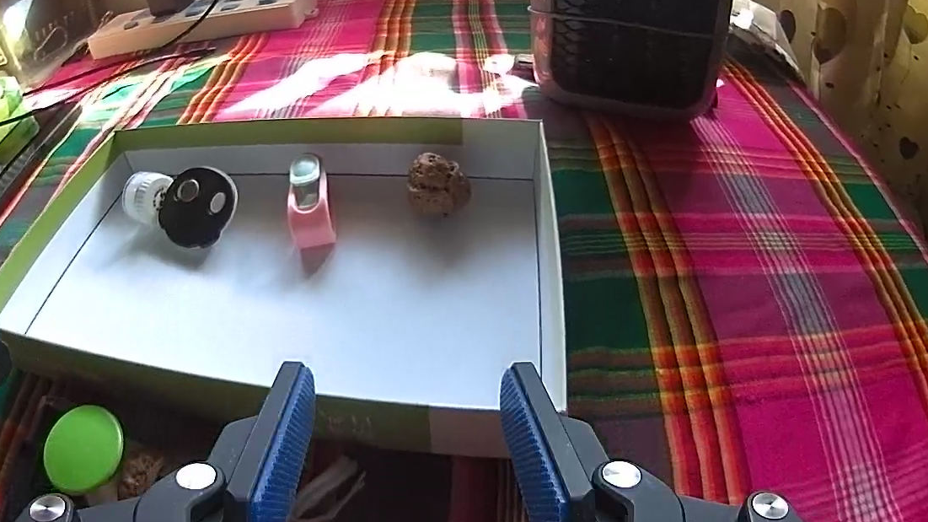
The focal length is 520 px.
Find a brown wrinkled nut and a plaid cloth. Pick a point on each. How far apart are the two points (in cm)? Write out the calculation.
Brown wrinkled nut: at (437, 184), depth ≈ 22.2 cm
Plaid cloth: at (764, 328), depth ≈ 18.0 cm
Offset in the image plane ≈ 15.2 cm
Depth offset = 22.2 - 18.0 = 4.2 cm
Distance = sqrt(offset in the image plane^2 + depth offset^2) = sqrt(15.2^2 + 4.2^2) = 15.8 cm
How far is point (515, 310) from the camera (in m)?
0.200
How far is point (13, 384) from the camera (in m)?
0.190
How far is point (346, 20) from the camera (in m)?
0.452
